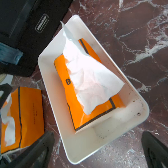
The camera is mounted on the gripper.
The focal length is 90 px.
Query: Project the fingertip-to-tissue box at pixel (82, 117) vector onto the approach axis: how long is it (millimetres)?
Result: 49
Query: what's the side-to-side gap from the fingers to the tissue box at pixel (82, 117)
Report lengths in millimetres.
Result: 24 left
Query: Lining up with the tissue paper at pixel (92, 78) — what's the left/right and up/down move for the gripper (millimetres)?
Result: 8 left; 28 up
Query: How far from the camera would you say the tissue paper at pixel (92, 78) is (millimetres)?
Result: 145
